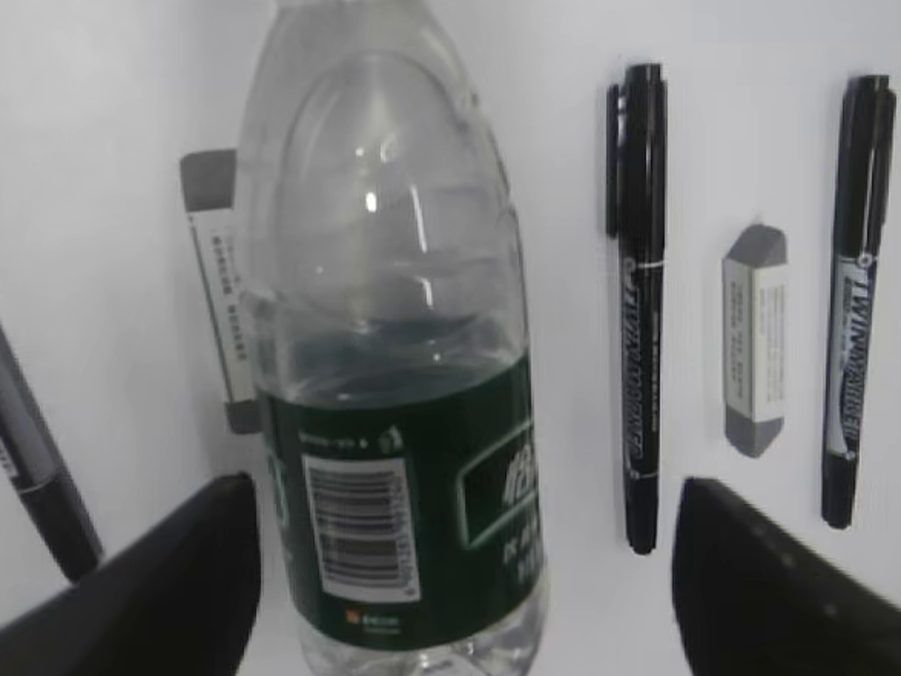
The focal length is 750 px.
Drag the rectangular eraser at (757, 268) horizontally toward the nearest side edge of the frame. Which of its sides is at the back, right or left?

left

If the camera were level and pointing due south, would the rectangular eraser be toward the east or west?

west

